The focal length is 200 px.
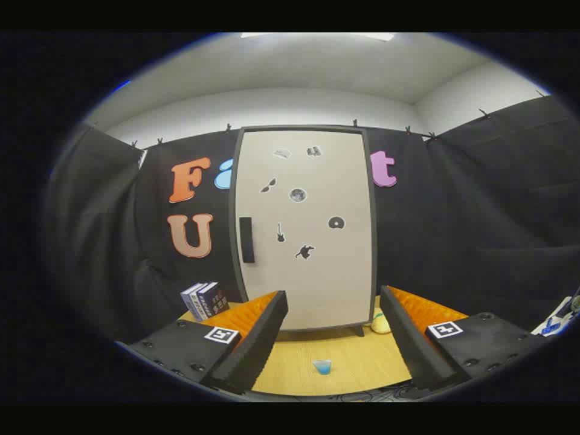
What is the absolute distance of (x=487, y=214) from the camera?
27.48 inches

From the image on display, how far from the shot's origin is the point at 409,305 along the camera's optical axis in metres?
0.10

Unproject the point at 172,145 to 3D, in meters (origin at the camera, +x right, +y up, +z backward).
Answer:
(-0.880, 0.583, -1.155)

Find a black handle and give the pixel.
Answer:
[246,239]

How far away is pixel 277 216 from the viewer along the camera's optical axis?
0.50m

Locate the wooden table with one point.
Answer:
(344, 353)

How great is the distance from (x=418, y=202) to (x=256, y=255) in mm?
1096

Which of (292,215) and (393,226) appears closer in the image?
(292,215)

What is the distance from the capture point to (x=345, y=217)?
1.645ft

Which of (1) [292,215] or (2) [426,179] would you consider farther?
(2) [426,179]

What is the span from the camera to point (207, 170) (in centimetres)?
112.4

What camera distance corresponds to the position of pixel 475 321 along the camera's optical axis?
5.0 centimetres

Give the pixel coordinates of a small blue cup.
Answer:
(322, 366)

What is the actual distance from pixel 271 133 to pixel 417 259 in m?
1.16

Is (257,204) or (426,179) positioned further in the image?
(426,179)

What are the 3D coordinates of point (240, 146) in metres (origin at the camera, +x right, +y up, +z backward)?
(-0.150, 0.231, -0.527)

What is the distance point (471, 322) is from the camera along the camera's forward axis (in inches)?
1.98

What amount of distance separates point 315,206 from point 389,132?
111.7 centimetres

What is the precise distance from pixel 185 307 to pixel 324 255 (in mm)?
1098

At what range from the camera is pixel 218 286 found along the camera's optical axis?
79.0cm
